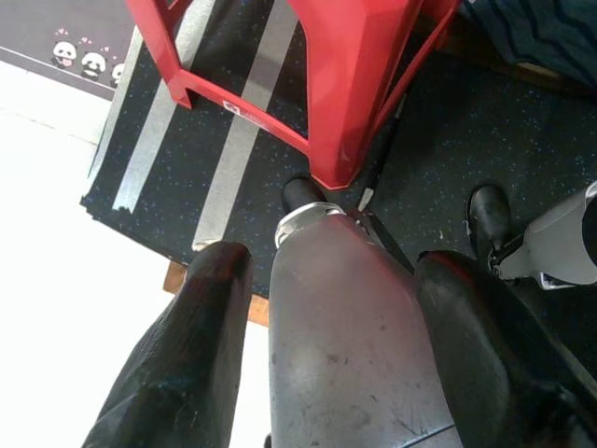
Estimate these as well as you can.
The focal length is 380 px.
1. Checking: how far is the dark floor mat at x=280, y=178 from my camera right now?
644 mm
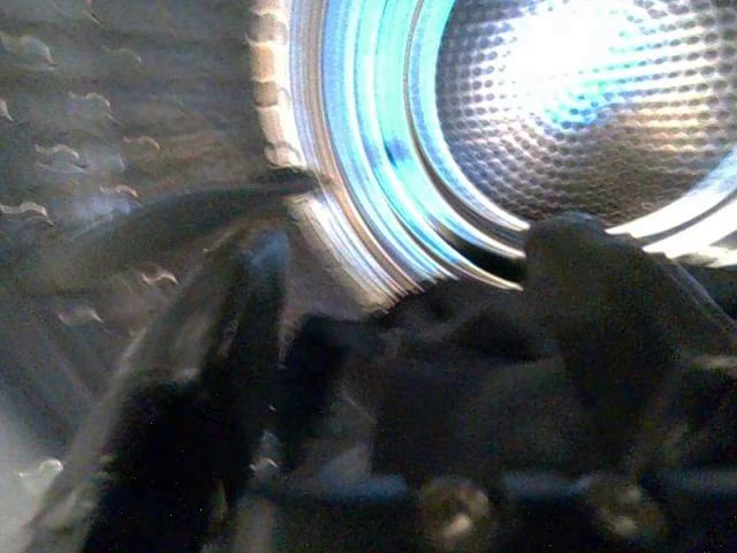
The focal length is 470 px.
2. Checking: how far is the blue-lit drum at x=576, y=91 from my camera right now?
458 mm
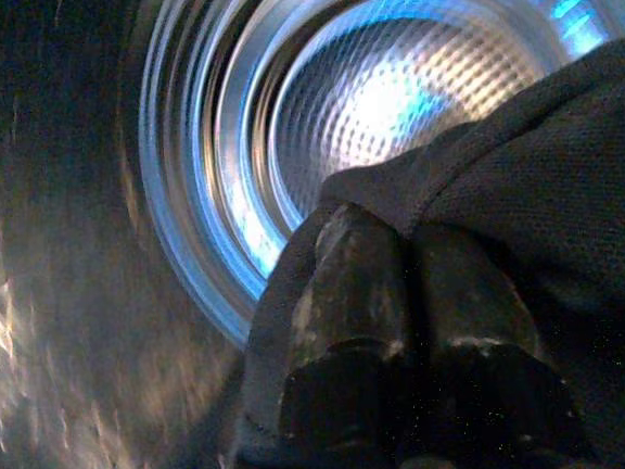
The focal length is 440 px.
3. Checking: how far is the blue-lit washer drum at x=412, y=81 from my camera right now?
473 mm
